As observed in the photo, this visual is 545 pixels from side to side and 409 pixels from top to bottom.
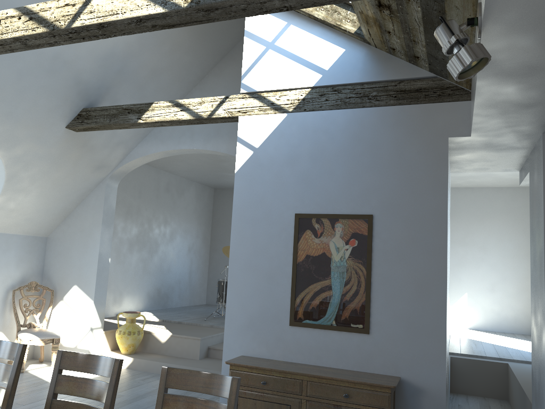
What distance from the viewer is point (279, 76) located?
4773mm

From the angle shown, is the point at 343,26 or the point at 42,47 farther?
the point at 343,26

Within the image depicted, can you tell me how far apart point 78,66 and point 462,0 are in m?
4.04

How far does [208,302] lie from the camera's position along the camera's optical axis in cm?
1184

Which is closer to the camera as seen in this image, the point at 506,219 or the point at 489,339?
the point at 489,339

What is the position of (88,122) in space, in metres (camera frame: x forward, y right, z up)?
(5.63, -2.20, 0.98)

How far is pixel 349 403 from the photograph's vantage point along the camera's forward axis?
149 inches

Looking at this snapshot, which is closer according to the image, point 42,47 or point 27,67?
point 42,47

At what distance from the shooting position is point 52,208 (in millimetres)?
6811

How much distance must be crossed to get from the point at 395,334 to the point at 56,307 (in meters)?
5.22

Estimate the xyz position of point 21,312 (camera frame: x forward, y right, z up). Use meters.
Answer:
(6.84, -3.64, -1.57)

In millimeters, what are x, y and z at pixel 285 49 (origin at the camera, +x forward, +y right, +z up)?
(4793, 132, 1575)

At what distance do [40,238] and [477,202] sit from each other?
27.3 ft

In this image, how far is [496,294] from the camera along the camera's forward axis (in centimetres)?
954

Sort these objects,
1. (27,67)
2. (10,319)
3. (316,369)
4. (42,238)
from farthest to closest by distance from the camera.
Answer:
(42,238) > (10,319) > (27,67) > (316,369)

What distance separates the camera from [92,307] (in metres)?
6.77

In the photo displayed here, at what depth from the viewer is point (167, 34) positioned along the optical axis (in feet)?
18.4

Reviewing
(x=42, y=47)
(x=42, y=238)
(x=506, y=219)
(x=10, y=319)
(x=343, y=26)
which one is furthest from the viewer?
(x=506, y=219)

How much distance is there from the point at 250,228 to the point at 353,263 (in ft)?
3.49

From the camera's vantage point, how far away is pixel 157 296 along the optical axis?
9941 mm

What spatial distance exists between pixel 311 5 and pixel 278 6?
0.64 feet

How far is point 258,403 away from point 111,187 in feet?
14.2

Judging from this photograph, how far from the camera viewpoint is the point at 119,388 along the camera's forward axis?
18.7ft
